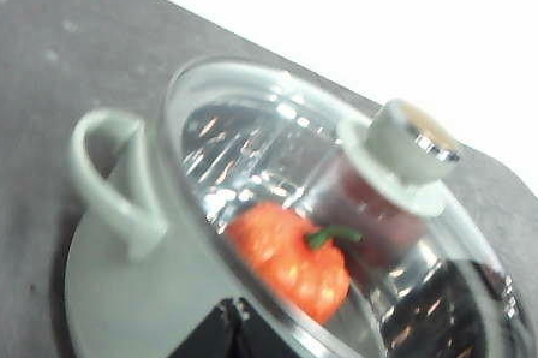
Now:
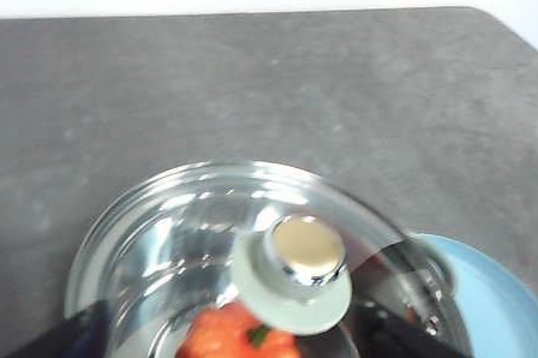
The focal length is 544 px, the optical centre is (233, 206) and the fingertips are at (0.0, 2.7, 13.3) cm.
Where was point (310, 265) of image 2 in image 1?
[430, 137]
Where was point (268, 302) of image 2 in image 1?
[374, 168]
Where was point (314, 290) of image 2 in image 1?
[425, 163]
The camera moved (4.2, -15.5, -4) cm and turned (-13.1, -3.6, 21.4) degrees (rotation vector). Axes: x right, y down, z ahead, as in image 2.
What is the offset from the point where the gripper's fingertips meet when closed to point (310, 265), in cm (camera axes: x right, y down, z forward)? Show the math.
In image 1: (430, 137)
Lens distortion: small
Corrected for the turn = (430, 137) rotated by (13.1, 3.6, -21.4) degrees = (418, -79)
Disparity in y = -79 - 265 = -344 px
Pixels from centre = -79 - 206 = -285 px
Depth = (focal length · move down - pixels from centre · move ahead) / disparity = (544 · (-15.5) - (-285) · (-4)) / (-344) = (-8432 - 1140) / (-344) = -9572 / (-344) = 27.8 cm
Right of the camera = (x - centre x) · depth / focal length = (310 - 233) · 27.8 / 544 = 3.9 cm
Down from the camera = (y - centre y) · depth / focal length = (265 - 206) · 27.8 / 544 = 3.0 cm
Offset = (right, down, depth) - fingertips = (3.9, 3.0, 27.8) - (0.0, 2.7, 13.3) = (3.9, 0.3, 14.5) cm
Would the fingertips close on that exact spot? no
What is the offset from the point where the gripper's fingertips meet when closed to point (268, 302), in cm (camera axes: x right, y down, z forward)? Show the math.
In image 1: (374, 168)
Lens distortion: small
Corrected for the turn = (374, 168) rotated by (13.1, 3.6, -21.4) degrees = (370, -21)
Disparity in y = -21 - 302 = -323 px
Pixels from centre = -21 - 206 = -227 px
Depth = (focal length · move down - pixels from centre · move ahead) / disparity = (544 · (-15.5) - (-227) · (-4)) / (-323) = (-8432 - 908) / (-323) = -9340 / (-323) = 28.9 cm
Right of the camera = (x - centre x) · depth / focal length = (268 - 233) · 28.9 / 544 = 1.9 cm
Down from the camera = (y - centre y) · depth / focal length = (302 - 206) · 28.9 / 544 = 5.1 cm
Offset = (right, down, depth) - fingertips = (1.9, 5.1, 28.9) - (0.0, 2.7, 13.3) = (1.9, 2.4, 15.6) cm
Would the fingertips close on that exact spot? no
